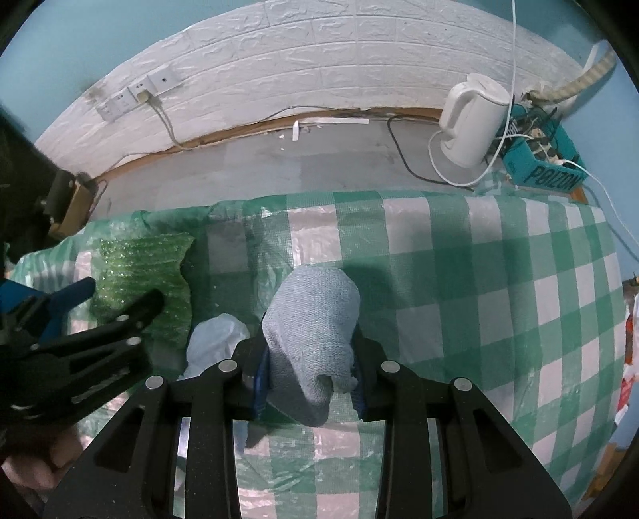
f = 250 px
Depth reading at the pale blue knitted cloth at (315, 339)? Measure in inches. Digits only.
3.3
So how far away from us is the crumpled white plastic bag at (215, 339) in this picture? Measure in inches. Digits only.
5.0
Which sits in front relative to the camera, the green-checked tablecloth at (459, 260) or the white kettle at (471, 119)?
green-checked tablecloth
distance from camera to the point at (104, 264)? Measure in inches. Digits only.
6.2
Is the point at (151, 362) further away from the camera than the point at (322, 415)? Answer yes or no.
yes
What depth does the camera see the point at (170, 317) at? Measure in inches. Digits only.
5.9
How far does the camera sit from the point at (239, 181)? Measure in inches. Digits only.
25.8
If you measured straight from the crumpled white plastic bag at (215, 339) to the white kettle at (471, 119) with a ruler, what would you get? Measure in inches. Digits only.
25.5
